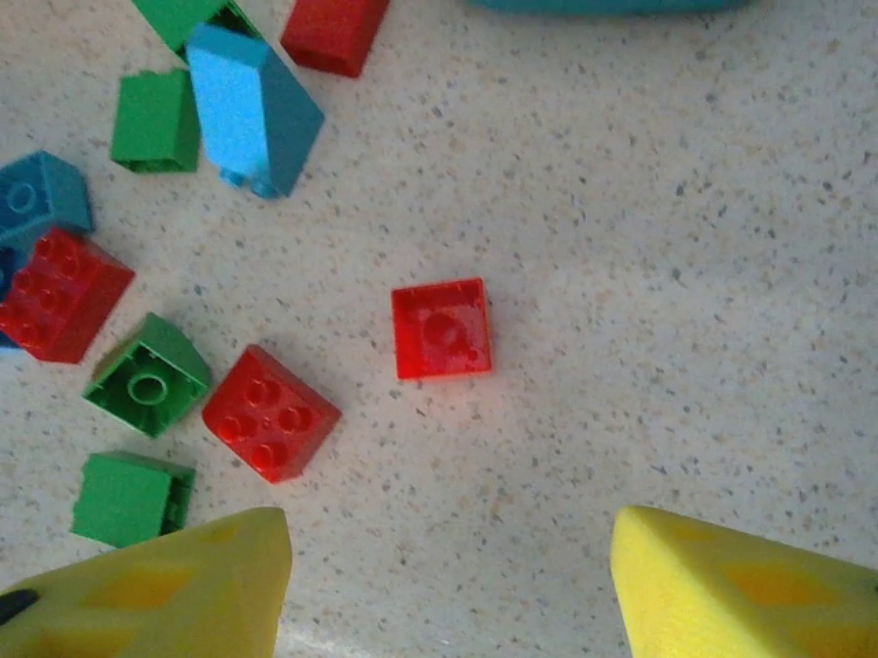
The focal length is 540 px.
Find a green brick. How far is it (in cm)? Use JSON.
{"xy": [157, 133], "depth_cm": 22.2}
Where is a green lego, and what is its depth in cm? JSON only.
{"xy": [151, 380], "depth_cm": 21.1}
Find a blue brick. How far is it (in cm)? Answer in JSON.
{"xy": [261, 119], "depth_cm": 19.1}
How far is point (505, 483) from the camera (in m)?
0.192
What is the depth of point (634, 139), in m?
0.199
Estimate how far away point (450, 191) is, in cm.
21.0
